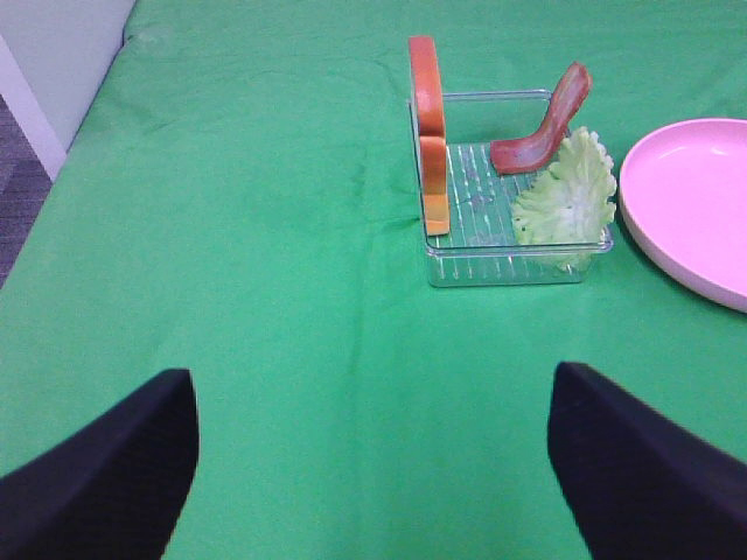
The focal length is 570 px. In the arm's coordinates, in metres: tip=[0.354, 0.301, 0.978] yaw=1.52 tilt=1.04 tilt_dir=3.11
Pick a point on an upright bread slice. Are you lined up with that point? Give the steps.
Upright bread slice: pixel (431, 140)
Spot straight below the gripper: below the image
Gap right in the image ≈ 0.043 m
Gap up in the image ≈ 0.264 m
Image right, in the arm's axes = (cos(yaw), sin(yaw)) = (cos(1.52), sin(1.52)) = (0.051, 0.999)
Image up, in the arm's axes = (-sin(yaw), cos(yaw)) = (-0.999, 0.051)
Move = gap right * image right + gap up * image up = 0.043 * (0.051, 0.999) + 0.264 * (-0.999, 0.051) = (-0.262, 0.056) m
Goal = tip + move = (0.354, 0.301) + (-0.262, 0.056) = (0.092, 0.357) m
Length of the move = sqrt((-0.262)^2 + 0.056^2) = 0.268 m
Lined up (within 0.02 m)? 0.268 >= 0.02, so no
